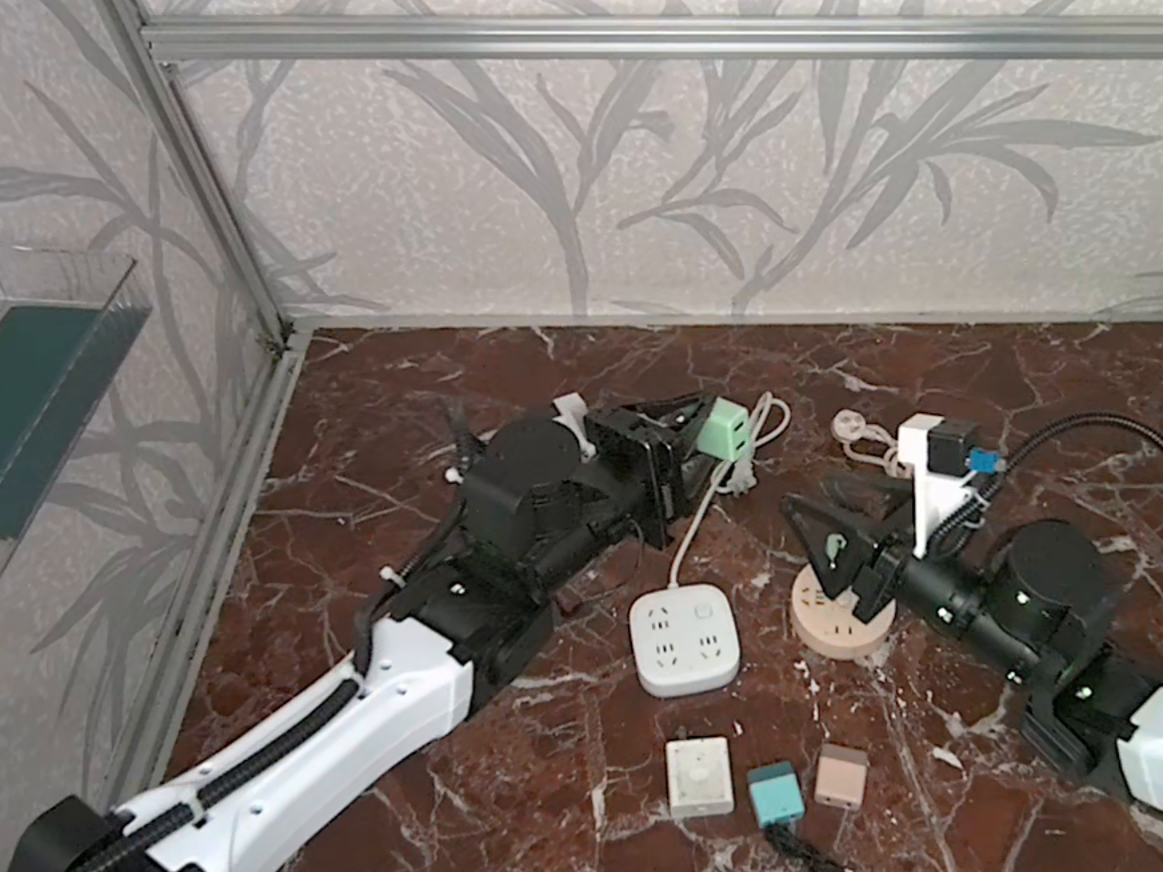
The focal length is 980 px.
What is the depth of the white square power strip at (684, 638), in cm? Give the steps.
Edge pixels: (632, 648), (737, 628)
True size ≈ 10.1 cm
Apparent size = √((737 - 632)² + (648 - 628)²) = 107 px
Distance from the camera = focal length · true size / apparent size = 980 · 10.1 / 107 = 92.5 cm
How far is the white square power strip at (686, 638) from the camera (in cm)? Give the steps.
Edge pixels: (676, 585), (696, 691)
True size ≈ 10.3 cm
Apparent size = √((696 - 676)² + (691 - 585)²) = 108 px
Distance from the camera = focal length · true size / apparent size = 980 · 10.3 / 108 = 93.5 cm
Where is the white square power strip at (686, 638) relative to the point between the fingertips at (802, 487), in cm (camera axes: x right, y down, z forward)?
-9.1, 15.9, 19.2
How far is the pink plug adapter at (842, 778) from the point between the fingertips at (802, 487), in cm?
29.1
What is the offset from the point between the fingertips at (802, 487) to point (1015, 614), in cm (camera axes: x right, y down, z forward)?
11.7, 6.7, -13.8
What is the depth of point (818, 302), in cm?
126.4
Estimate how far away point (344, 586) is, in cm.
100.6
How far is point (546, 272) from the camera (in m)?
1.225
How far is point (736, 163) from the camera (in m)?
1.117
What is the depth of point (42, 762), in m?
0.849
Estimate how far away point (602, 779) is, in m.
0.879
